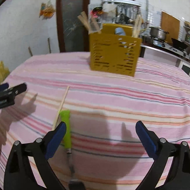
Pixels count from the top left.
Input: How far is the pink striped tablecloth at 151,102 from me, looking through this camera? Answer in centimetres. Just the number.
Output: 18.4
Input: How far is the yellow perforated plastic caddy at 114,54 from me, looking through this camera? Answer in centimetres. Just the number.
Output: 24.7
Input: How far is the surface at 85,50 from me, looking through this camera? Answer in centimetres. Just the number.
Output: 155.7
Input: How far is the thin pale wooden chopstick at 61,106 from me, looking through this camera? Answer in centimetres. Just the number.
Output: 18.6
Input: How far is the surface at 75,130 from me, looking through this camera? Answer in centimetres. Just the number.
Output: 14.6
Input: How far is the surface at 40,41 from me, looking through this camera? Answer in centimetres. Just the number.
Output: 123.5
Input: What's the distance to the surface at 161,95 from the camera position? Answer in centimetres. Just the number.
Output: 19.8
